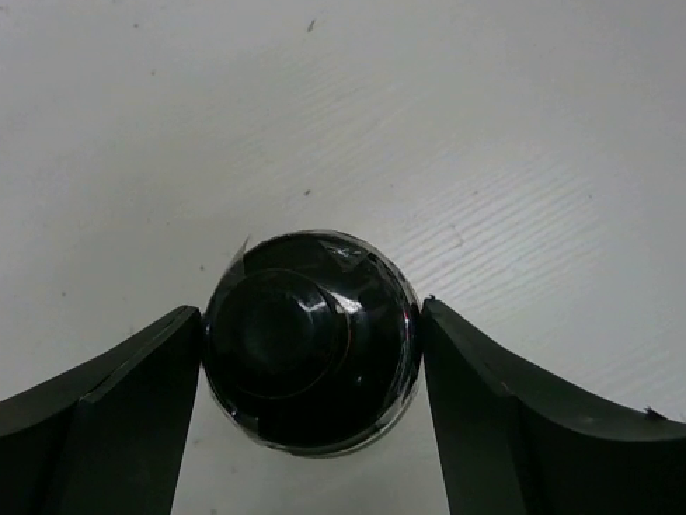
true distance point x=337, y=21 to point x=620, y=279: 7.2 inches.
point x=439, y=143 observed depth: 10.2 inches.
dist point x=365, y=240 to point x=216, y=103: 4.1 inches.
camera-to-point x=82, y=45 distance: 11.5 inches.
